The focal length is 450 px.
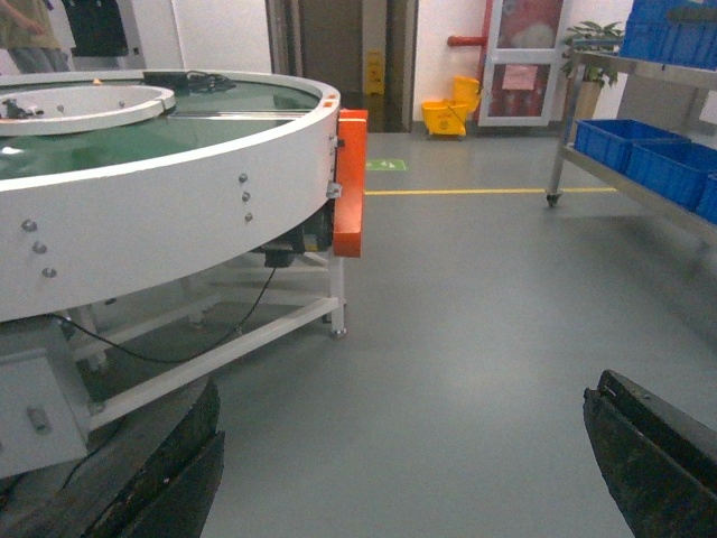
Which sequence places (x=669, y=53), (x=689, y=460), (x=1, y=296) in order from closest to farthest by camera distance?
(x=689, y=460)
(x=1, y=296)
(x=669, y=53)

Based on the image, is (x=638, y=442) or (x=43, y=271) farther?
(x=43, y=271)

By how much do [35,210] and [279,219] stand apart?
48.7 cm

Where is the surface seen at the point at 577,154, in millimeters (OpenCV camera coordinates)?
(1181, -719, 2563)

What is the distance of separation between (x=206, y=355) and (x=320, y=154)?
697 millimetres

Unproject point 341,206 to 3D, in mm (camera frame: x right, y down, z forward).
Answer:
(-83, -217, 1337)

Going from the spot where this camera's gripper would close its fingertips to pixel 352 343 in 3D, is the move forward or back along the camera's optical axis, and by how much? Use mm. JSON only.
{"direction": "forward", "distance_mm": 1618}

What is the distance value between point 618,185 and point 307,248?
65.67 inches

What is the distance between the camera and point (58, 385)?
968mm

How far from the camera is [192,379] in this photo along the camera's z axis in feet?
4.422

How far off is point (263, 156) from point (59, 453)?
834mm

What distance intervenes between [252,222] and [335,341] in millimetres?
803

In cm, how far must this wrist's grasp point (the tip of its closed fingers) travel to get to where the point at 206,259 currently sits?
93.7

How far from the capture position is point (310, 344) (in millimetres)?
1711

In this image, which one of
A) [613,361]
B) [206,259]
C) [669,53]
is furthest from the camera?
[669,53]

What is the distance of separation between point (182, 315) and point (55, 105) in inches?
34.43

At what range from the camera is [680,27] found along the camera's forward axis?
196.0cm

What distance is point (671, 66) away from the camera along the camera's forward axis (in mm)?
1851

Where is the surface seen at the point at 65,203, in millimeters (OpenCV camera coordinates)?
(-516, -131, 765)

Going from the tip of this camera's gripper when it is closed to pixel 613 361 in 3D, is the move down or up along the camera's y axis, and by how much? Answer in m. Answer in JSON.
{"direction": "down", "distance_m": 0.271}

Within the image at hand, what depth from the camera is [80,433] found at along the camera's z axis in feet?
3.461

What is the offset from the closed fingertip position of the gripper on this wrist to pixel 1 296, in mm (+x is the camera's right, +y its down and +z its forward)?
(-642, 5, 677)

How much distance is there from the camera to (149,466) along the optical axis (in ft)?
0.239

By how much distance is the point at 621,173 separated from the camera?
2238 mm

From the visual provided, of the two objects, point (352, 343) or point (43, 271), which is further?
point (352, 343)

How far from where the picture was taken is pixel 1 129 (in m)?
1.150
